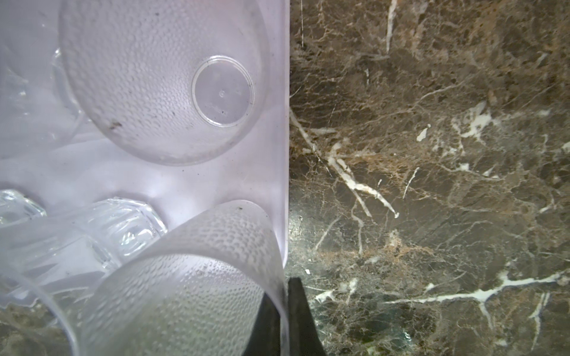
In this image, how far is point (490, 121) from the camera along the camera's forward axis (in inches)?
6.49

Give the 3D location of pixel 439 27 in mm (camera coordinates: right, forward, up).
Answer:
(116, 149, 104)

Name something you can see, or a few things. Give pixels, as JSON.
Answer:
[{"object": "frosted glass", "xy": [185, 293]}]

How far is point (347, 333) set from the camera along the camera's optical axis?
20.2cm

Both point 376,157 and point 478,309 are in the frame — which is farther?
point 478,309

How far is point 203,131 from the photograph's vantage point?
0.152 metres

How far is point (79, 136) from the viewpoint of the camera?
14.9 centimetres

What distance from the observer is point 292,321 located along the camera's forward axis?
6.8 cm

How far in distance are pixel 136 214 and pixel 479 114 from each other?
29.1cm

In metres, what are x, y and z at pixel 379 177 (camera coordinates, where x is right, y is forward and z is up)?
(0.081, 0.170, -0.001)

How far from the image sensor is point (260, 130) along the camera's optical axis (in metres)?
0.154

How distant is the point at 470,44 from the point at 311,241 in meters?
0.192

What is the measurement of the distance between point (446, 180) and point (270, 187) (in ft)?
0.502

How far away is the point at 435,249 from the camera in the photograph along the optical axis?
0.187 meters

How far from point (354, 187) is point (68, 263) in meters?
0.250

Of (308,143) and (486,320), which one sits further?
(486,320)

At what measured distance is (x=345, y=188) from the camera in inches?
6.72

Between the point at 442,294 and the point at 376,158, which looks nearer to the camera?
the point at 376,158
